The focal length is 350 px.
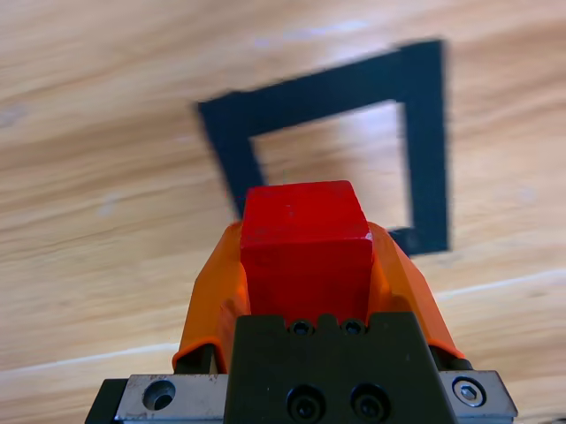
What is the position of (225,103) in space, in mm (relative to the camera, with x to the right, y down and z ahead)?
(-24, -46, 144)

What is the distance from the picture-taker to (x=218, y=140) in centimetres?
15.2

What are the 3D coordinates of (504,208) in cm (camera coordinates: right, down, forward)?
(10.8, -0.3, 16.7)

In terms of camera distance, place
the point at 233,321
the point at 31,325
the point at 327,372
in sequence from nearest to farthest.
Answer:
1. the point at 327,372
2. the point at 233,321
3. the point at 31,325

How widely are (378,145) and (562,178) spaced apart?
89mm

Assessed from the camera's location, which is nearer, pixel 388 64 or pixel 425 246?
pixel 388 64

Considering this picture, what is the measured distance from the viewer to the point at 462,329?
20.7cm

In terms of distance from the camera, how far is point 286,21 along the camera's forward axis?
5.10 inches

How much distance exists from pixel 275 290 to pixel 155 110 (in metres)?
0.092

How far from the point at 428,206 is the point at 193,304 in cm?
12.1

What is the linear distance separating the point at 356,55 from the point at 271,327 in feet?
0.359

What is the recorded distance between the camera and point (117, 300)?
197mm

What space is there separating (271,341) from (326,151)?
10.0 centimetres

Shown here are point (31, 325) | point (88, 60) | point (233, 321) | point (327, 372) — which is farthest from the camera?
point (31, 325)

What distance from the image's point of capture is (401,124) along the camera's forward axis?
0.486ft

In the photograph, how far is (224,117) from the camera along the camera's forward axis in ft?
0.483

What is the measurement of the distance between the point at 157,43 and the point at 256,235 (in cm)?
8.7

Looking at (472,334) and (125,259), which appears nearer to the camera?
(125,259)

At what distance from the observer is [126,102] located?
0.472 ft

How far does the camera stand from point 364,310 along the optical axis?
0.382ft

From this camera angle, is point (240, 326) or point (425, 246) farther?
point (425, 246)

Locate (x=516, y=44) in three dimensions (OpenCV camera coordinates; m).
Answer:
(0.091, -0.066, 0.133)

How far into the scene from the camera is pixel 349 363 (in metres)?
0.068
